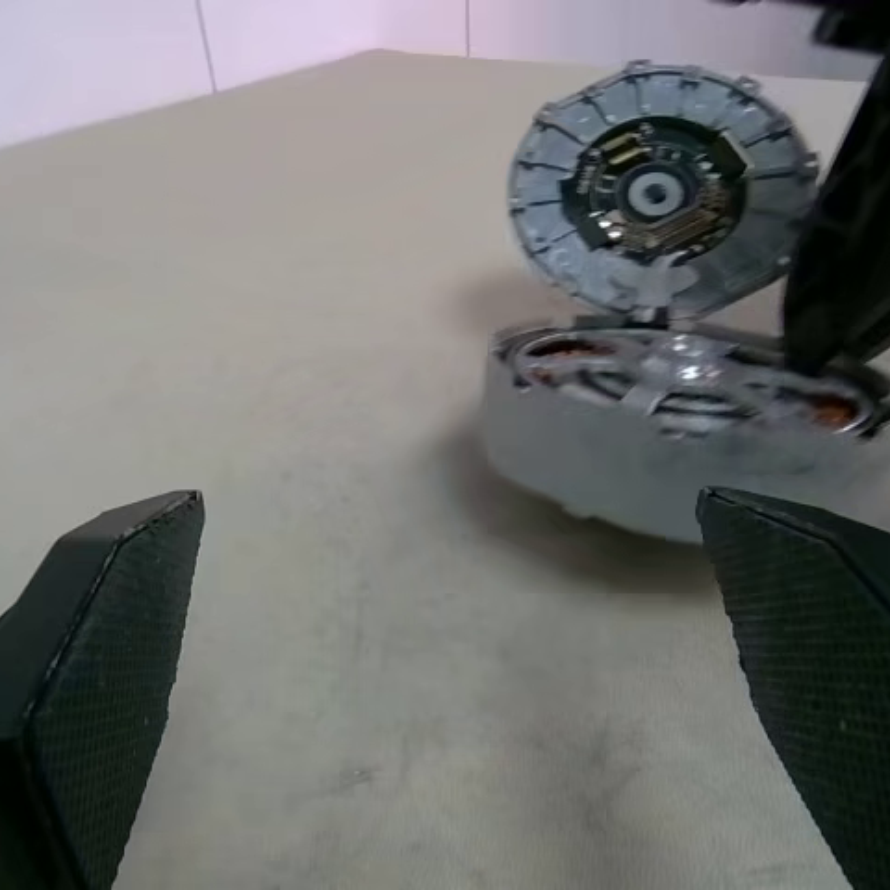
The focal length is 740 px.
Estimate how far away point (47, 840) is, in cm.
6.0
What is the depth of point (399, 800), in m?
0.129
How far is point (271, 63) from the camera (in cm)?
78.5
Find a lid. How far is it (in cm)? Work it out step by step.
Position in the image: (662, 186)
Endpoints: (640, 312), (683, 68)
Size in pixels = sqrt((683 - 640)^2 + (312 - 68)^2) = 248 px
Actual size: about 6.0 cm
Distance from the camera = focal length * actual size / size in pixels = 740 * 6.0 / 248 = 17.9 cm
